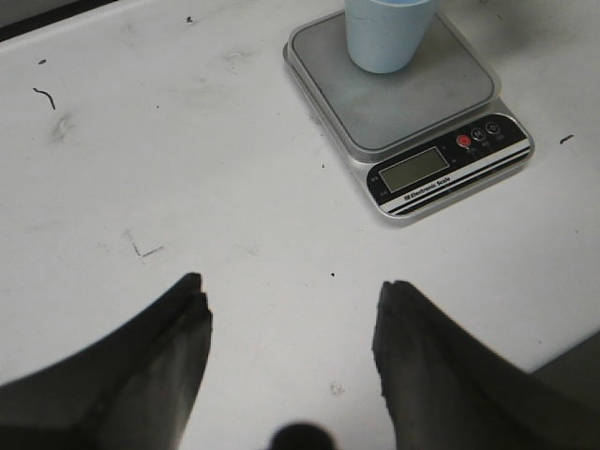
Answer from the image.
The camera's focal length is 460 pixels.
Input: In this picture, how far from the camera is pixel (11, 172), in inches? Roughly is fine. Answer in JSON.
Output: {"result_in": 16}
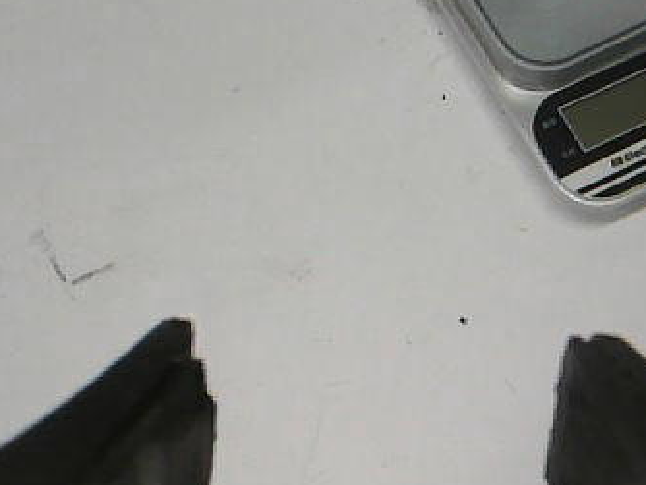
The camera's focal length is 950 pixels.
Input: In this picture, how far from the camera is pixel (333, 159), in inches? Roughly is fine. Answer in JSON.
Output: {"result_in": 15}
